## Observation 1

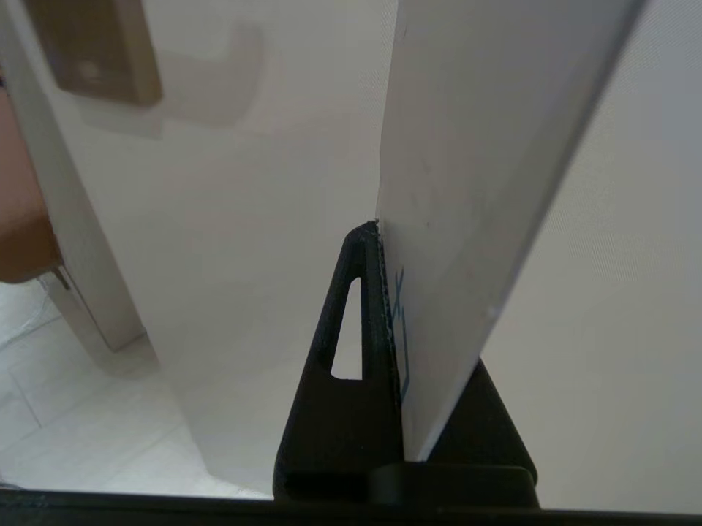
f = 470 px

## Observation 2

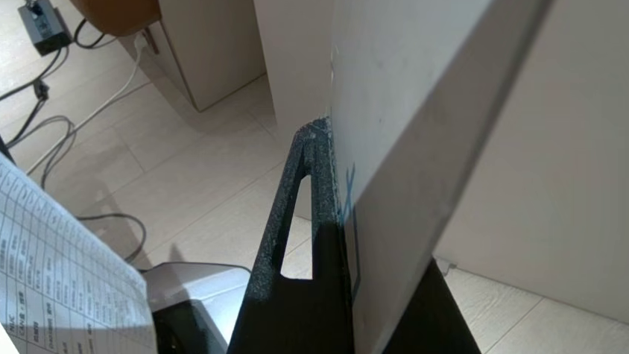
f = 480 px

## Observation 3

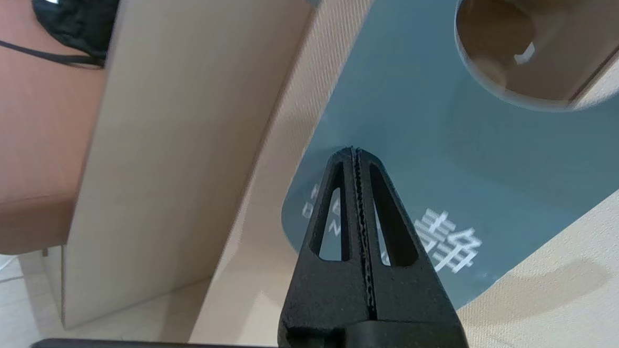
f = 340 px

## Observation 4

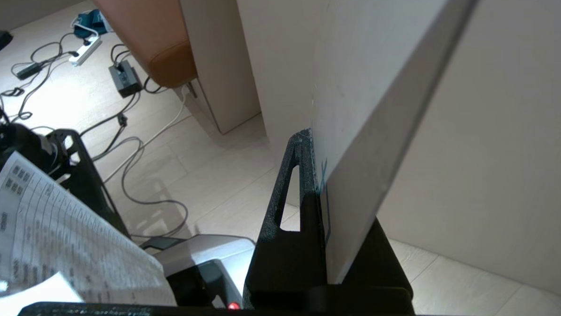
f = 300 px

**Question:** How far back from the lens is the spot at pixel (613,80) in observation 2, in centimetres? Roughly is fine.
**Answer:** Close to 49 centimeters.

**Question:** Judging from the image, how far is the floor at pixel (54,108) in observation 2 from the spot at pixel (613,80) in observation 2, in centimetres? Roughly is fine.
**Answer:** 133 centimeters

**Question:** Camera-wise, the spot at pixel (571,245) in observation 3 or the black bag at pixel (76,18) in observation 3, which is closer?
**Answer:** The spot at pixel (571,245) in observation 3 is in front.

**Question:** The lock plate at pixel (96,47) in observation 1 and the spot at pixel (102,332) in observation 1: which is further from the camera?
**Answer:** Probably the spot at pixel (102,332) in observation 1.

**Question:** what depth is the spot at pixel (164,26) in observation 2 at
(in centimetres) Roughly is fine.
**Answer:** Close to 105 centimeters.

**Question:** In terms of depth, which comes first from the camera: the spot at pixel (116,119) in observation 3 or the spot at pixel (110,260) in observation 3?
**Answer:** The spot at pixel (116,119) in observation 3 is the nearer one.

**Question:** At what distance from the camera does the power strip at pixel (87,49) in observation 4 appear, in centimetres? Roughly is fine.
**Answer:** 172 centimeters.

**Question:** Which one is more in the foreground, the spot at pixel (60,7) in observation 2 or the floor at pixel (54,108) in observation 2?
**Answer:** The floor at pixel (54,108) in observation 2 is closer to the camera.

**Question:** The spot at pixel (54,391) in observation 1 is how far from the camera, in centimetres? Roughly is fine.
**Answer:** 107 centimeters, roughly.

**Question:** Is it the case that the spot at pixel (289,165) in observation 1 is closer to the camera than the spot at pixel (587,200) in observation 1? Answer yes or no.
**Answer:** No

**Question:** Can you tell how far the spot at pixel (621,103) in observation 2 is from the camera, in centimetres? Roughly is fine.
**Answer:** 51 centimeters from the camera.

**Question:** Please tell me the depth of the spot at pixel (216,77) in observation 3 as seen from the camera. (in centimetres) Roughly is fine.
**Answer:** Close to 68 centimeters.

